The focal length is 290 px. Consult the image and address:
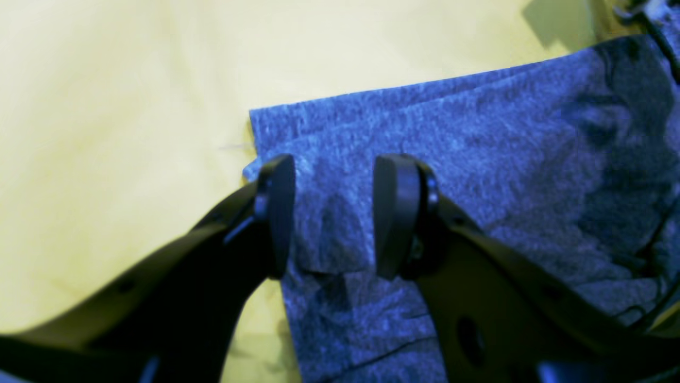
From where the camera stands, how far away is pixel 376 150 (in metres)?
0.17

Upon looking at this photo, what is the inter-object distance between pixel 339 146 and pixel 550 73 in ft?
0.52

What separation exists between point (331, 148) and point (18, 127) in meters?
0.16

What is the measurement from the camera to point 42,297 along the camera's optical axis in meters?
0.14

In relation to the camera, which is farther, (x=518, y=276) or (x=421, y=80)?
(x=421, y=80)

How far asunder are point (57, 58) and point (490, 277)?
0.738ft

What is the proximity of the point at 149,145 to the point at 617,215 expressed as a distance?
0.987ft

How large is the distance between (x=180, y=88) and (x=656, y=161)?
32.3 cm

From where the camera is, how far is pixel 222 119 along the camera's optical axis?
163mm

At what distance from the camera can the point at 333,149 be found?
0.17 metres

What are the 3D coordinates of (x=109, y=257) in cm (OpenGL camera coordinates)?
(-12.3, -3.3, -15.0)

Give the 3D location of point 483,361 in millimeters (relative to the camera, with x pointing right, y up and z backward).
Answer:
(33, -40, -68)

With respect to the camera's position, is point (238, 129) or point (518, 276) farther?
point (238, 129)

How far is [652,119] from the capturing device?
0.676 ft

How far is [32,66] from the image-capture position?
149 millimetres

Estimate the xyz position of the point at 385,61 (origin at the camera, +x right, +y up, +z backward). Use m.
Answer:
(0.026, 0.084, -0.183)

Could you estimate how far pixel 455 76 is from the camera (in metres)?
0.19

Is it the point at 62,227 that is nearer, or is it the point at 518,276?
the point at 518,276

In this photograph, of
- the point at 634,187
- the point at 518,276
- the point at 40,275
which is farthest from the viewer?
the point at 634,187

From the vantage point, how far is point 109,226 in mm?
151

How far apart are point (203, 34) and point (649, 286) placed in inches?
12.35

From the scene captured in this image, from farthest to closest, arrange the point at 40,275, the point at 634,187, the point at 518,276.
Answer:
the point at 634,187 > the point at 40,275 > the point at 518,276

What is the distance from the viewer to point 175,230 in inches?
6.14
